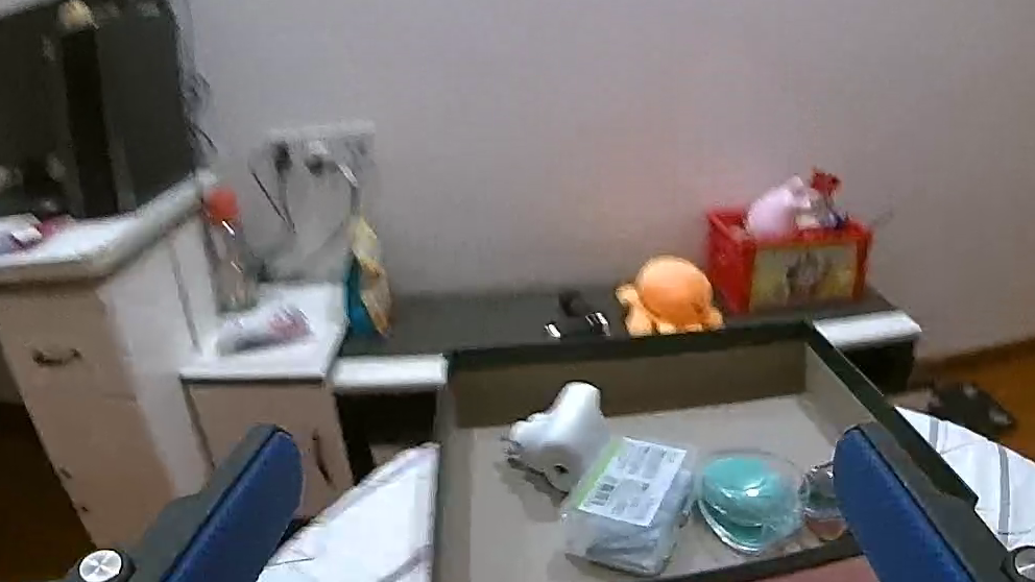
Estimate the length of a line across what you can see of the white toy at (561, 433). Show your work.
Physical span ≈ 6.5 cm
Edges: (531, 471), (597, 390)
Span in pixels = √((597 − 531)² + (471 − 390)²) = 104 px
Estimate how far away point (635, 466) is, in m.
0.357
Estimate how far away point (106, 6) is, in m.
0.900
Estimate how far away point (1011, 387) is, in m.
1.584
